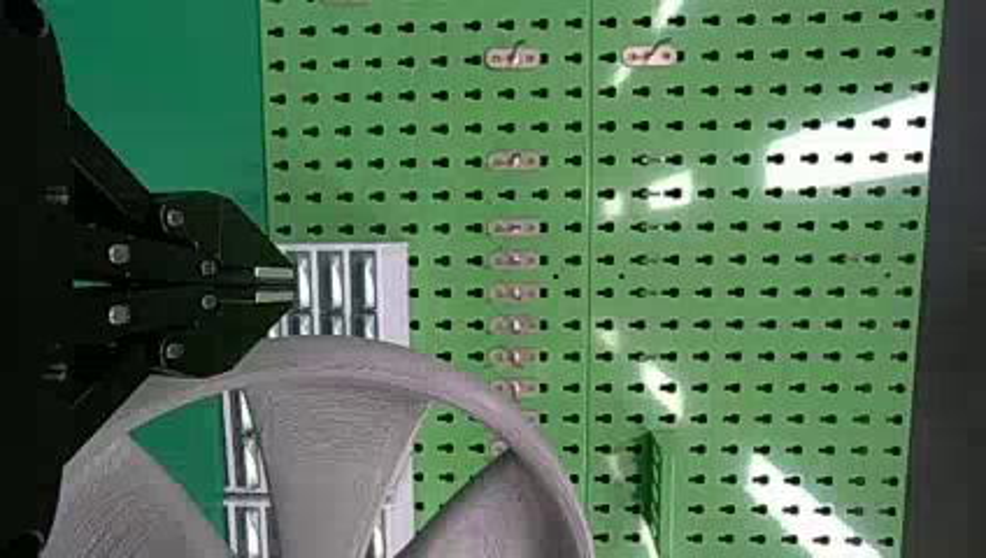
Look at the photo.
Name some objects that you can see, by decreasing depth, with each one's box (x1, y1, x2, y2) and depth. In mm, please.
green pegboard: [260, 0, 942, 558], 760 mm
gray plastic fan: [42, 337, 593, 558], 231 mm

